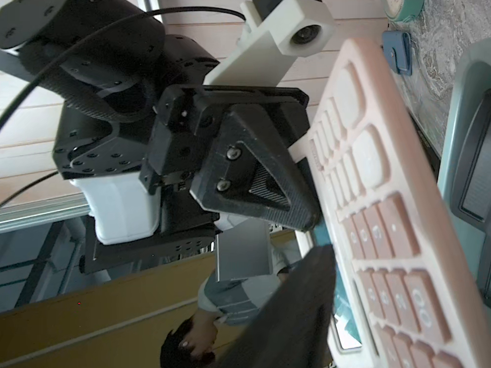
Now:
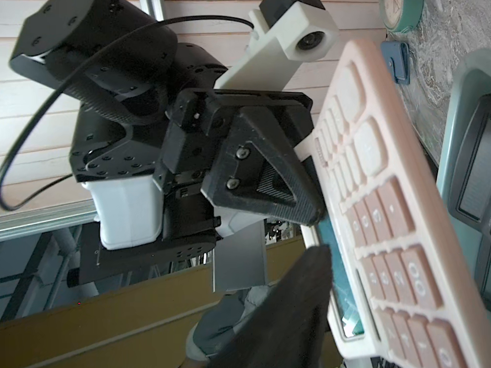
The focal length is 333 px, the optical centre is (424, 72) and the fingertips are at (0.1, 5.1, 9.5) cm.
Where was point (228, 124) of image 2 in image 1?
[218, 123]
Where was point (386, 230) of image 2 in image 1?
[387, 249]
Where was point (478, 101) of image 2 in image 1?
[482, 95]
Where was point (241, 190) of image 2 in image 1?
[232, 192]
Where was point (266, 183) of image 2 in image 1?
[258, 184]
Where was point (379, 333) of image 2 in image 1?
[378, 349]
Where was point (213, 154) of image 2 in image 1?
[201, 155]
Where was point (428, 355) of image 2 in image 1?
out of view
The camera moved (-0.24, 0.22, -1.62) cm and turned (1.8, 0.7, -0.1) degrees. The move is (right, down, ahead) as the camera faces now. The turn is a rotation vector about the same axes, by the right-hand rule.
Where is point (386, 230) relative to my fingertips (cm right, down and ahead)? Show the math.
Same point in image 1: (387, 249)
Lens distortion: small
With the camera's turn undone = (387, 249) rotated by (-1.8, -0.7, 0.1) degrees = (382, 263)
Parallax in y = 263 - 230 = 33 px
Pixels from centre = 263 - 72 = 191 px
Depth = (focal length * move down - pixels from centre * move ahead) / parallax = (333 * 0.22 - 191 * (-1.62)) / 33 = (73.26 - (-309.42)) / 33 = 382.68 / 33 = 11.6 cm
Right of the camera ≈ -1.3 cm
Down from the camera ≈ 5.1 cm
Offset = (right, down, depth) - fingertips = (-1.3, 5.1, 11.6) - (0.1, 5.1, 9.5) = (-1.4, 0.0, 2.1) cm
Is that point where the fingertips would close? no
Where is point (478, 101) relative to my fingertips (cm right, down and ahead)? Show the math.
Same point in image 1: (482, 95)
Lens distortion: small
With the camera's turn undone = (482, 95) rotated by (-1.8, -0.7, 0.1) degrees = (478, 106)
Parallax in y = 106 - 101 = 5 px, too small to triangulate
Depth by eye ≈ 24.5 cm
Right of the camera = (x - centre x) * depth / focal length = (478 - 424) * 24.5 / 333 = 4.0 cm
Down from the camera = (y - centre y) * depth / focal length = (101 - 72) * 24.5 / 333 = 2.1 cm
Offset = (right, down, depth) - fingertips = (4.0, 2.1, 24.5) - (0.1, 5.1, 9.5) = (3.9, -3.0, 15.0) cm
Is that point where the fingertips would close? no
